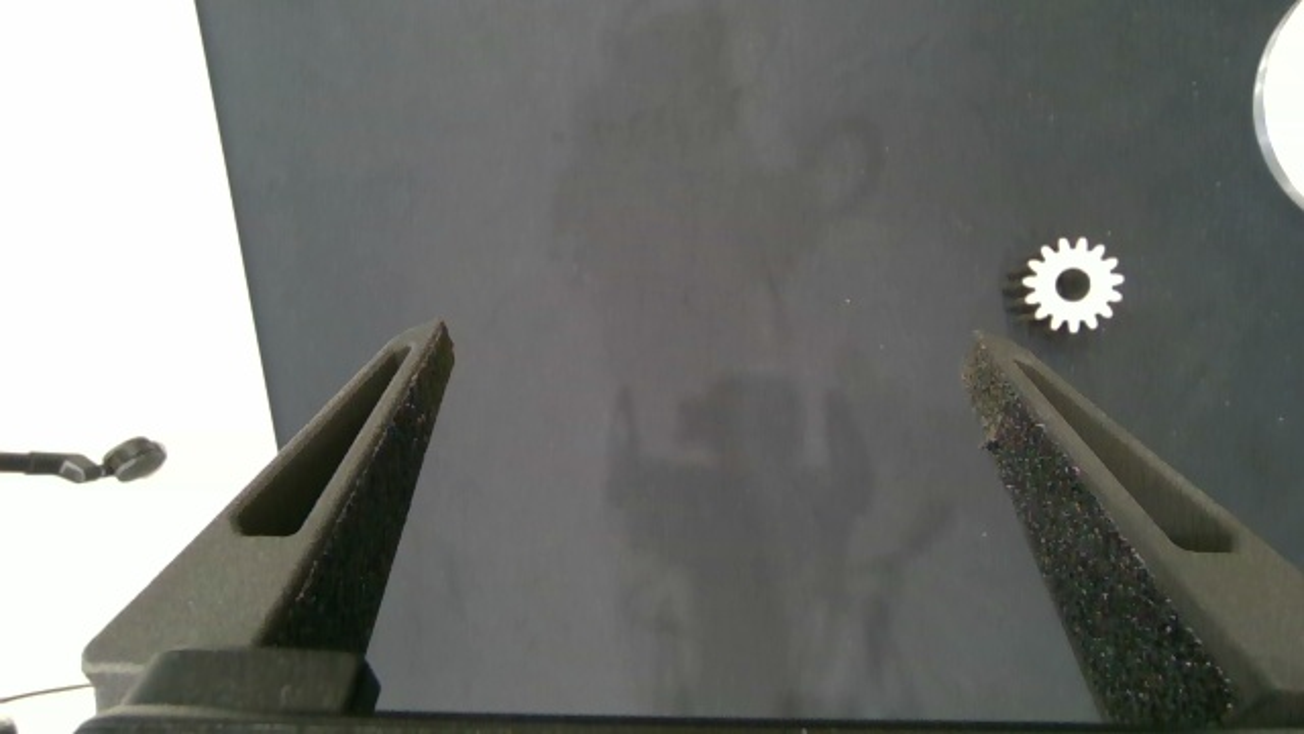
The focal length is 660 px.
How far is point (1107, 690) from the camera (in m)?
0.08
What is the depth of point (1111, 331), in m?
0.32
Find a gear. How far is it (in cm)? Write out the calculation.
Position in the image: (1074, 282)
Endpoints: (1036, 316), (1103, 257)
Apparent size = √((1103 - 1036)² + (316 - 257)²) = 89 px
True size ≈ 3.9 cm
Depth = focal length · true size / apparent size = 660 · 3.9 / 89 = 28.9 cm
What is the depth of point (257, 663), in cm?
6.3
